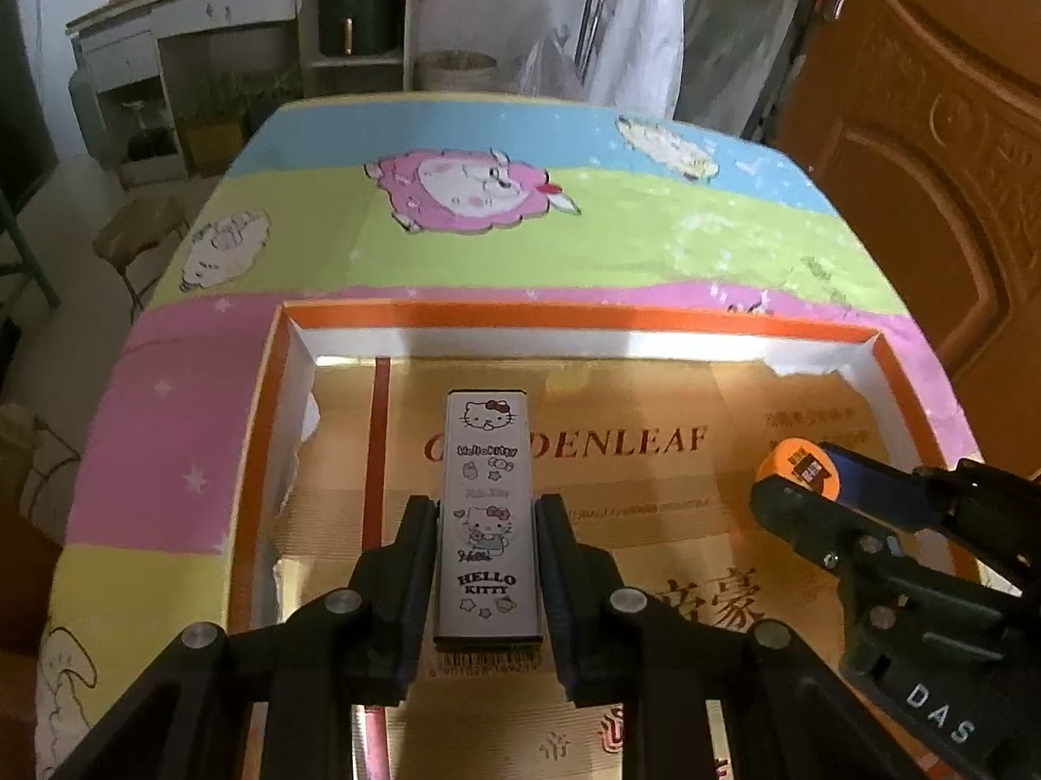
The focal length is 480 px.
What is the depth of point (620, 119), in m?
0.379
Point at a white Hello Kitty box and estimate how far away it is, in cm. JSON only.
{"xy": [486, 570], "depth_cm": 10.6}
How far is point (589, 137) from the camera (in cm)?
34.3
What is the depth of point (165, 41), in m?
0.958
